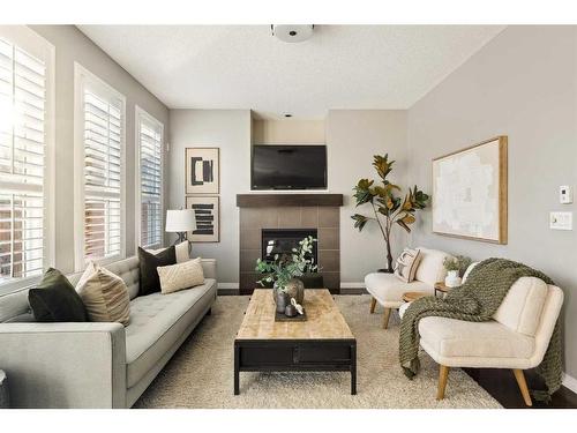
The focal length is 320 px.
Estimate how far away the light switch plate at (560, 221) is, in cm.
217.6
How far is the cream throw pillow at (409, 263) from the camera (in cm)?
353.5
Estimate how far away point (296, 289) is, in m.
2.676
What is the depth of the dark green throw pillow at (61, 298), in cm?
175.8
